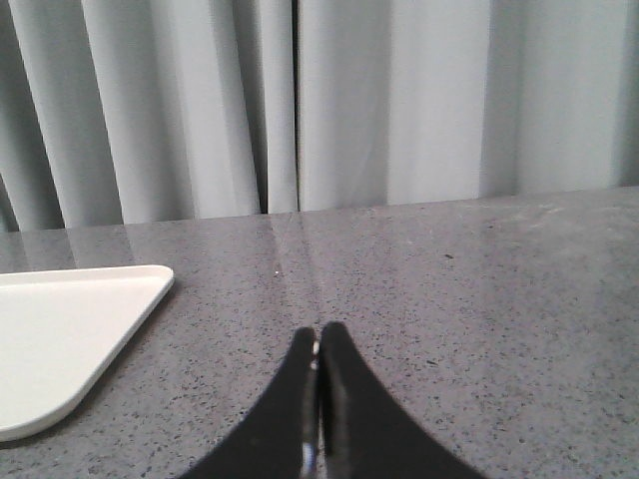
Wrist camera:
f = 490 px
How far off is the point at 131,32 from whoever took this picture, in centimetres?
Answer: 61 centimetres
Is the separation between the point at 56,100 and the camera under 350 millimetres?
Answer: no
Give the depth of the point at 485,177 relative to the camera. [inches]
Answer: 25 inches
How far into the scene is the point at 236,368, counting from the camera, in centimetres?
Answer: 31 centimetres
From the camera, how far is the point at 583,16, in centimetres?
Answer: 58 centimetres
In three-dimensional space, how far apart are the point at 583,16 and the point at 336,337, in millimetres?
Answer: 632 millimetres
